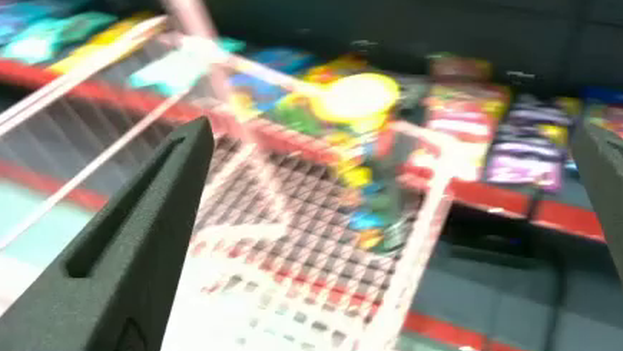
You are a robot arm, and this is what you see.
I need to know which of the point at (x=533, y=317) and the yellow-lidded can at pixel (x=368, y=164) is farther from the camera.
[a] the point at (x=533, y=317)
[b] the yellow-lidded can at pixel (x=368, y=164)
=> a
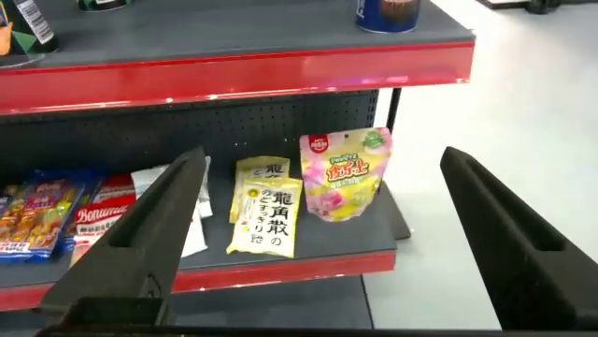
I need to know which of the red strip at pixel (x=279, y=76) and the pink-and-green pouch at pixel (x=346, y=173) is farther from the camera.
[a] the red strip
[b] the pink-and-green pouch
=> b
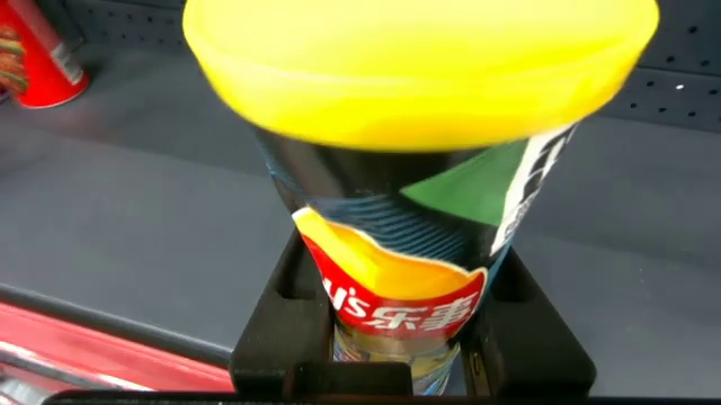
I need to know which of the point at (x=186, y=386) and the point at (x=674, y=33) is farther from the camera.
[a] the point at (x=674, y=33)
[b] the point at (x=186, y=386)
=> a
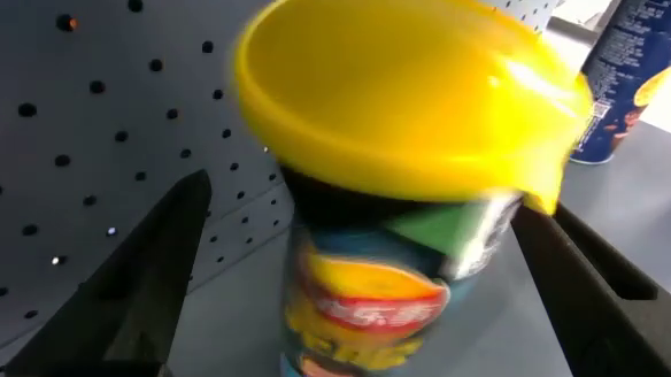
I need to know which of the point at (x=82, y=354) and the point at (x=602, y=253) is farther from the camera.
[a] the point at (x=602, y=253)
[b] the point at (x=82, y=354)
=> a
